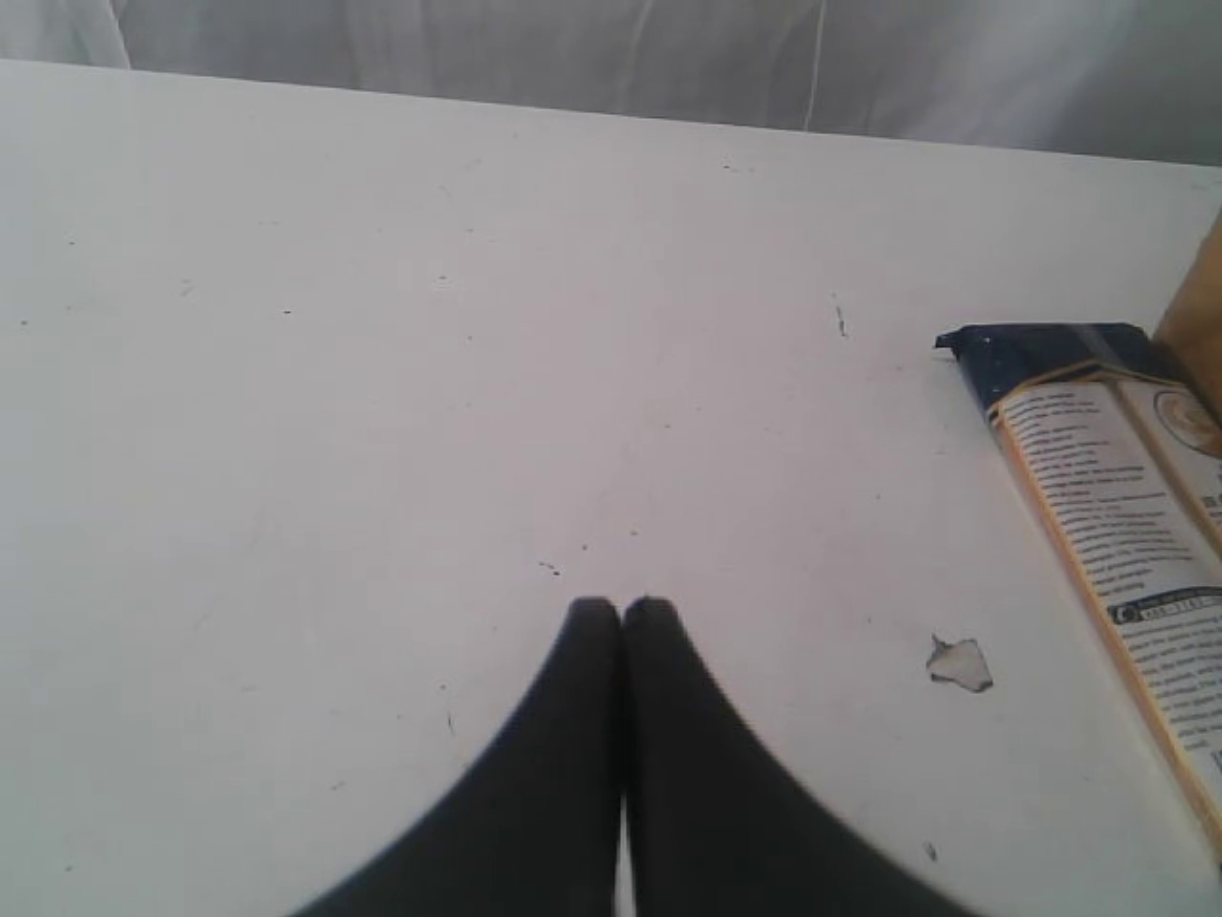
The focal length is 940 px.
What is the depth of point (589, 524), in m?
0.350
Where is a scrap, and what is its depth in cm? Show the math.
Pixel: (957, 665)
Endpoints: (926, 661), (987, 667)
Size in the image = sqrt((987 - 926)^2 + (667 - 661)^2) = 61 px
True size: about 2.0 cm
Depth = focal length * true size / size in the image = 940 * 2.0 / 61 = 30.8 cm
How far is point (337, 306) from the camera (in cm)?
46.1
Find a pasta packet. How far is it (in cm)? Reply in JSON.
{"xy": [1125, 533], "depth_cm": 33.7}
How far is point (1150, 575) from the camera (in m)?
0.320
